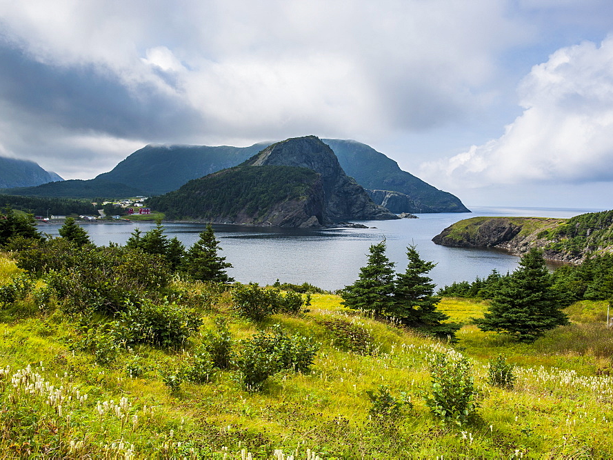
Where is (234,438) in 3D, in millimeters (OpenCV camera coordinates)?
(-1052, 3087, 5062)

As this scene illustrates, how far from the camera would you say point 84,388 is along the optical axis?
6.04 meters

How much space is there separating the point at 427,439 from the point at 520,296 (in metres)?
18.7

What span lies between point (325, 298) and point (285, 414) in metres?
31.2

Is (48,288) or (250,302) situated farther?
(250,302)

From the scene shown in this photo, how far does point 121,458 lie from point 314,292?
1650 inches

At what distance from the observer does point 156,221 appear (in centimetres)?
3551

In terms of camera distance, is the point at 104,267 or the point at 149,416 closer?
the point at 149,416

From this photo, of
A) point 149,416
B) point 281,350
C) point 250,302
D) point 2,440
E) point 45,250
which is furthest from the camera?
point 45,250

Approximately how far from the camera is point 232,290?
15.1 metres

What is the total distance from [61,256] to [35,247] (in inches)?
119

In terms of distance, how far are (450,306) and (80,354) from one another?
42.1m

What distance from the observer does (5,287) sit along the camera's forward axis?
10365mm

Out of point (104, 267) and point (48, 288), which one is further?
point (104, 267)

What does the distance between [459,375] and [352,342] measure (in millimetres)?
6001

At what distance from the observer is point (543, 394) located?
8.95 metres

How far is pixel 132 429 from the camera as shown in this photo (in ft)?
16.0

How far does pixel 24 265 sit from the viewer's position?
49.1 feet

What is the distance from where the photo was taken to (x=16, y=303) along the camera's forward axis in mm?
10506

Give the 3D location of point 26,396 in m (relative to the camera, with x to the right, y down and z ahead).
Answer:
(-4.07, 2.44, 5.12)

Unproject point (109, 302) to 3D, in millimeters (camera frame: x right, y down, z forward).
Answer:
(-6263, 2329, 11122)

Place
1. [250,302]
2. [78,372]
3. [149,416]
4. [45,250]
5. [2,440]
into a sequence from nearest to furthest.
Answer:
[2,440] < [149,416] < [78,372] < [250,302] < [45,250]

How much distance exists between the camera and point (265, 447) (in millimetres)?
4901
